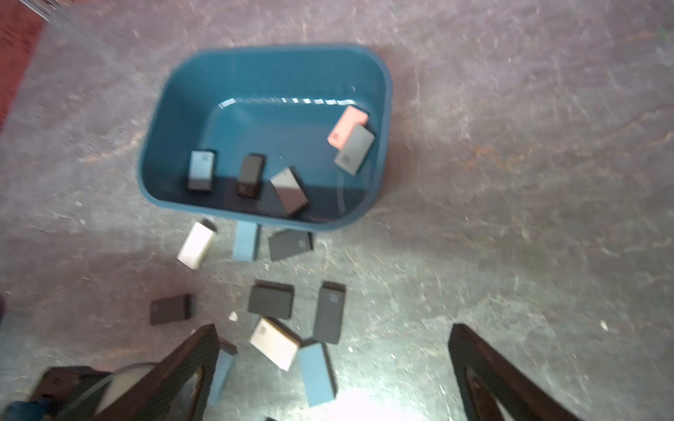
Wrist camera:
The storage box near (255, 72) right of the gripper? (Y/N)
N
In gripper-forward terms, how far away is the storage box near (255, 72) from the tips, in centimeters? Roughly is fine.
24cm
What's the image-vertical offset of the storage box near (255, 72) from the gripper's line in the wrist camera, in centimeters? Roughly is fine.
10cm up
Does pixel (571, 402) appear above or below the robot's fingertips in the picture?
below
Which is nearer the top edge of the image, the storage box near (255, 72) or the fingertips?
the storage box near (255, 72)
